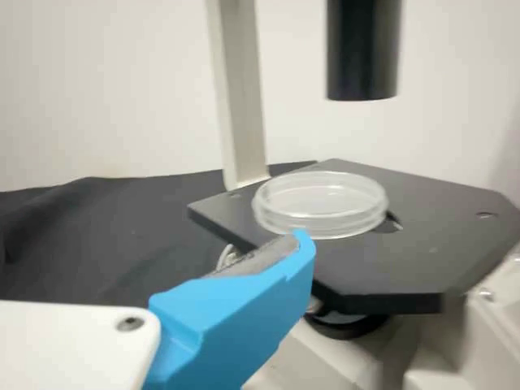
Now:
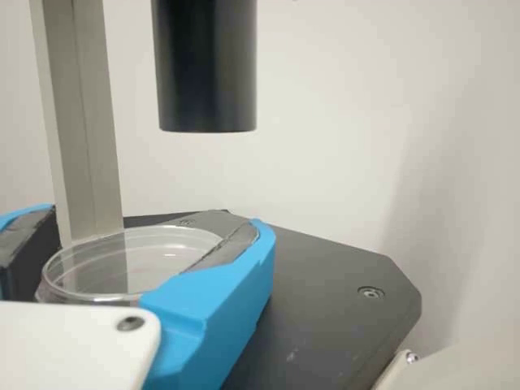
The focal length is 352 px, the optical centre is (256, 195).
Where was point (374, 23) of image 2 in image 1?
[479, 13]
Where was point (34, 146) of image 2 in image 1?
[154, 131]
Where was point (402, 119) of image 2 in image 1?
[504, 99]
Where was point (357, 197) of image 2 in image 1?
[454, 172]
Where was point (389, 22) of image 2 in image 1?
[495, 12]
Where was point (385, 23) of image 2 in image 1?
[491, 14]
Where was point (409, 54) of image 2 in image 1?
[513, 41]
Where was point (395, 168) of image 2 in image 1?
[495, 144]
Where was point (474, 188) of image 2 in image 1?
out of view
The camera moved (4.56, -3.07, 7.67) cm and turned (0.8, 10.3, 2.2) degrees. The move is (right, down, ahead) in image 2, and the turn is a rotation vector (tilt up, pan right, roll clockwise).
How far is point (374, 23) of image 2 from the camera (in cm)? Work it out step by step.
In image 1: (479, 13)
Lens distortion: small
With the camera's turn undone = (479, 13) rotated by (-0.8, -10.3, -2.2) degrees = (391, 28)
Disparity in x = 391 - 374 = 17 px
Pixels from centre = 391 - 256 = 135 px
Depth = (focal length * move right - pixels from centre * move ahead) / disparity = (352 * 4.56 - 135 * 7.67) / 17 = (1605.12 - 1035.45) / 17 = 569.67 / 17 = 33.5 cm
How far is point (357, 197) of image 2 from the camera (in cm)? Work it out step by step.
In image 1: (454, 172)
Lens distortion: small
With the camera's turn undone = (454, 172) rotated by (-0.8, -10.3, -2.2) degrees = (377, 173)
Disparity in y = 173 - 197 = -24 px
Pixels from centre = 173 - 195 = -22 px
Depth = (focal length * move down - pixels from centre * move ahead) / disparity = (352 * (-3.07) - (-22) * 7.67) / (-24) = (-1080.64 - (-168.74)) / (-24) = -911.9 / (-24) = 38.0 cm
